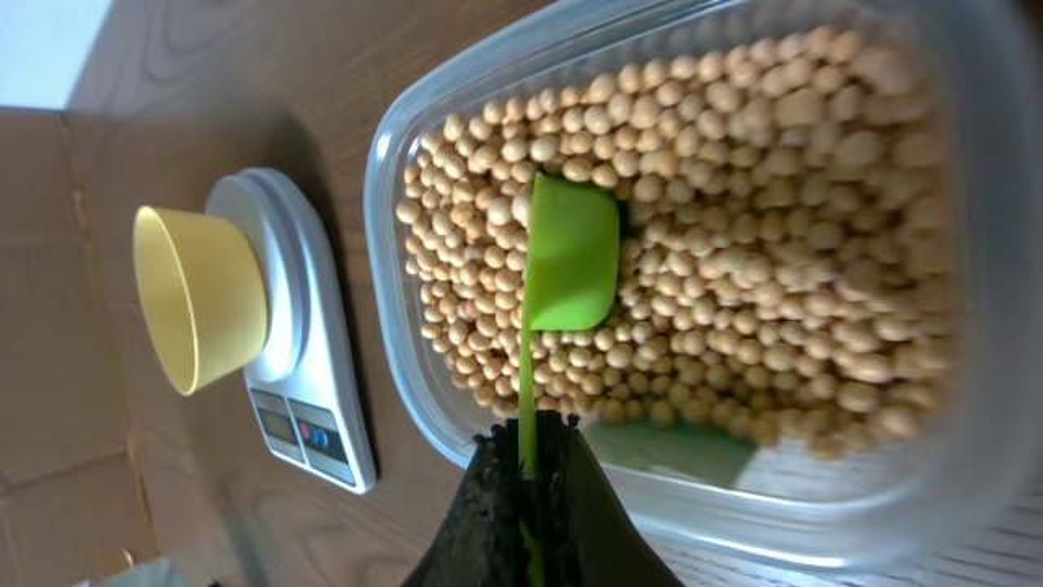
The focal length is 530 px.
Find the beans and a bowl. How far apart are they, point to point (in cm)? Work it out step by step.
Beans: at (766, 245), depth: about 12.3 cm
Bowl: at (199, 294), depth: about 29.1 cm
Gap across the image: about 23.5 cm
Depth gap = 29.1 - 12.3 = 16.8 cm
Straight-line distance = sqrt(gap across the image^2 + depth gap^2) = sqrt(23.5^2 + 16.8^2) = 28.9 cm
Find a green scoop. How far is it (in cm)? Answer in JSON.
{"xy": [569, 255], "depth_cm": 13.2}
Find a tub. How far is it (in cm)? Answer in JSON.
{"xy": [427, 401], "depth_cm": 17.3}
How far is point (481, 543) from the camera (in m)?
0.063
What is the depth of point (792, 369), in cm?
12.5
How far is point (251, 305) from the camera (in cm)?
31.9
